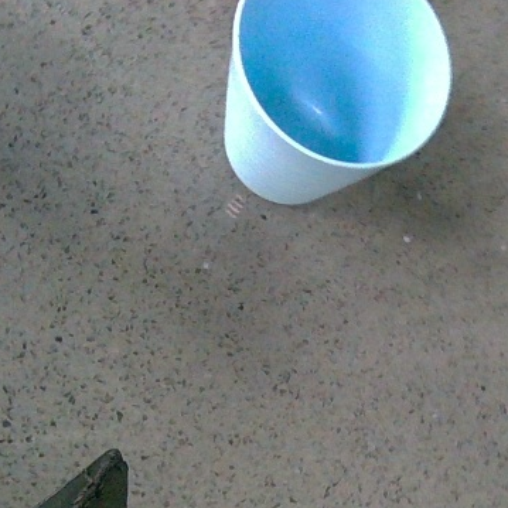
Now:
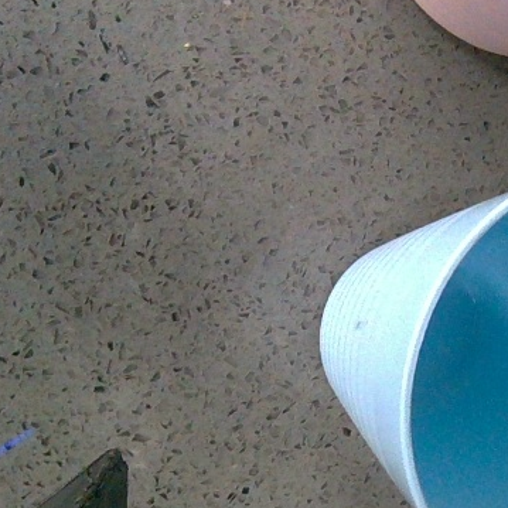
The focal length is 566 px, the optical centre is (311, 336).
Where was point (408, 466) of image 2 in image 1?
[250, 93]
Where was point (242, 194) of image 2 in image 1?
[154, 73]
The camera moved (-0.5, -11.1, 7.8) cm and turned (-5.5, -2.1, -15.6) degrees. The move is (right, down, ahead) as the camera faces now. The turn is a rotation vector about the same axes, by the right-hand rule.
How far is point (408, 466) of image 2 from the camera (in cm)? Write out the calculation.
Match in image 1: (250, 93)
Lens distortion: small
Without the rotation = (250, 93) rotated by (5.5, 2.1, 15.6) degrees = (347, 21)
Disparity in y = 21 − 466 = -445 px
Pixels from centre = 21 − 336 = -315 px
Depth = (focal length × move down − pixels from centre × move ahead) / disparity = (566 × (-11.1) − (-315) × 7.8) / (-445) = (-6282.6 − (-2457)) / (-445) = -3825.6 / (-445) = 8.6 cm
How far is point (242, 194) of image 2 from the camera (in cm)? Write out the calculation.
Match in image 1: (154, 73)
Lens distortion: small
Without the rotation = (154, 73) rotated by (5.5, 2.1, 15.6) degrees = (255, -26)
Disparity in y = -26 − 194 = -220 px
Pixels from centre = -26 − 336 = -362 px
Depth = (focal length × move down − pixels from centre × move ahead) / disparity = (566 × (-11.1) − (-362) × 7.8) / (-220) = (-6282.6 − (-2823.6)) / (-220) = -3459 / (-220) = 15.7 cm
